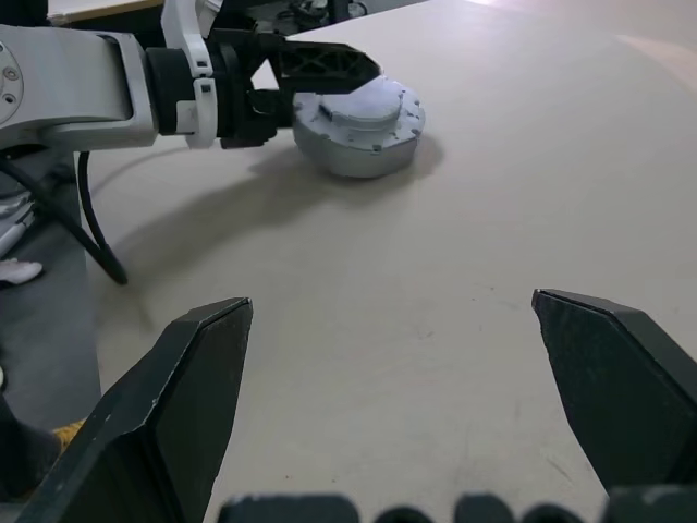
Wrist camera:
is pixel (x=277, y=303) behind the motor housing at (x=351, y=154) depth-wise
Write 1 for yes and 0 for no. 0
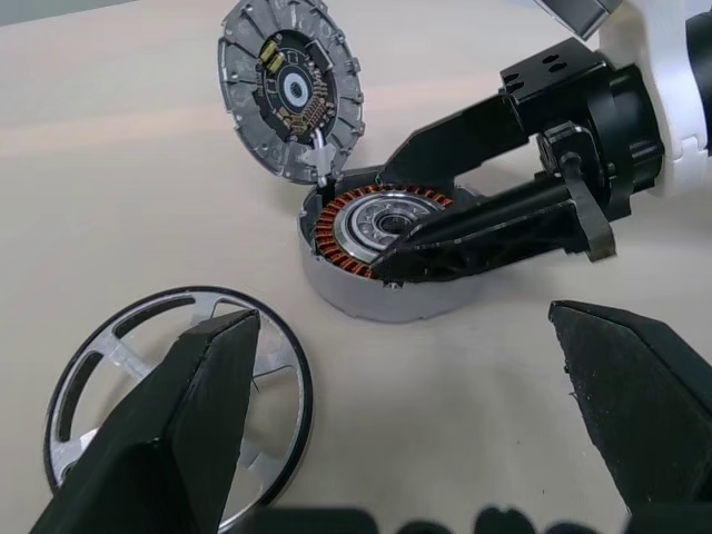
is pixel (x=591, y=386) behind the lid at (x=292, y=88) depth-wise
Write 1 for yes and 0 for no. 0
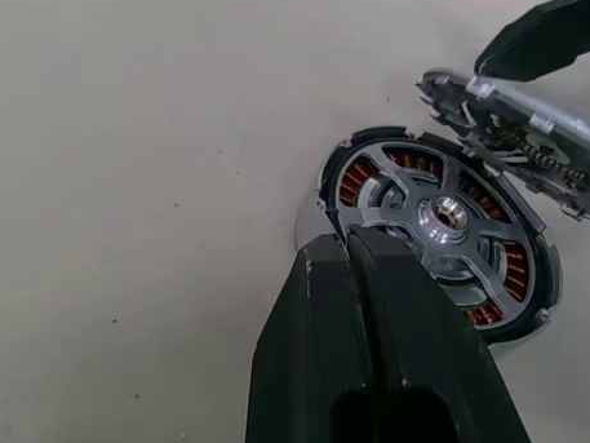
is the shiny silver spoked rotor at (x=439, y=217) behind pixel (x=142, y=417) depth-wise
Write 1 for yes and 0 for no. 1
